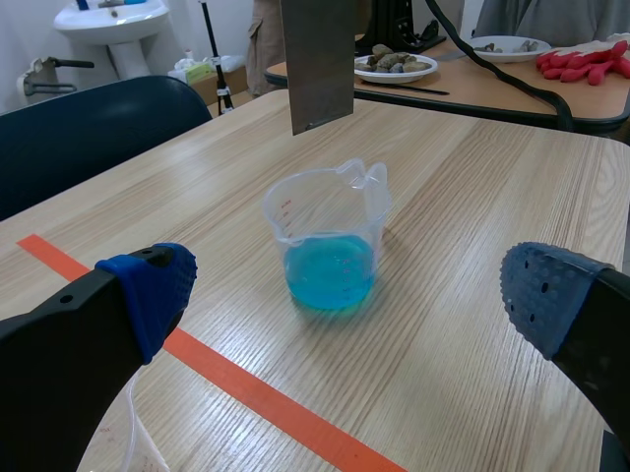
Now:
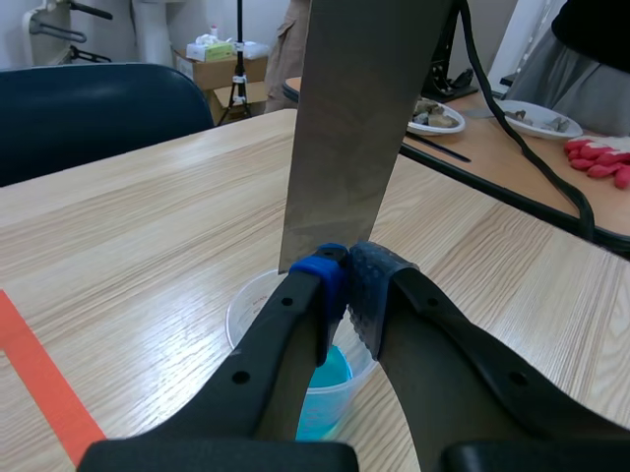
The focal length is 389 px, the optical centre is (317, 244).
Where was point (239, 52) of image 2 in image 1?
[217, 66]
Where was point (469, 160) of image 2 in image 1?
[447, 93]
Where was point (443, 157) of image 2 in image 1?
[423, 96]
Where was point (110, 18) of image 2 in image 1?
[92, 66]
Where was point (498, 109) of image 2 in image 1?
[467, 46]
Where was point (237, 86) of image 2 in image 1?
[223, 99]
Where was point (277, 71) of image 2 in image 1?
[256, 69]
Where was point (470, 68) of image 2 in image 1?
[434, 19]
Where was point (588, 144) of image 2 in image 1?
[556, 53]
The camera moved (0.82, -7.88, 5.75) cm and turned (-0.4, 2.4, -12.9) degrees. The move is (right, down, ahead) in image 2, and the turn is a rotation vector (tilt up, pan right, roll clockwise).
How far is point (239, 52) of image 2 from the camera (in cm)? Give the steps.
Same point in image 1: (217, 66)
Lens distortion: small
Without the rotation = (217, 66) rotated by (0.4, -2.4, 12.9) degrees = (243, 41)
Parallax in y = 41 − 52 = -11 px
Pixels from centre = 41 − 244 = -203 px
Depth = (focal length × move down − pixels from centre × move ahead) ÷ parallax = (389 × (-7.88) − (-203) × 5.75) ÷ (-11) = (-3065.32 − (-1167.25)) ÷ (-11) = -1898.07 ÷ (-11) = 172.6 cm
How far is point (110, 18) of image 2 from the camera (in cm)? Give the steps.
Same point in image 1: (92, 66)
Lens distortion: small
Without the rotation = (92, 66) rotated by (0.4, -2.4, 12.9) degrees = (116, 10)
Parallax in y = 10 − 18 = -8 px, too small to triangulate
Depth by eye ≈ 201.0 cm
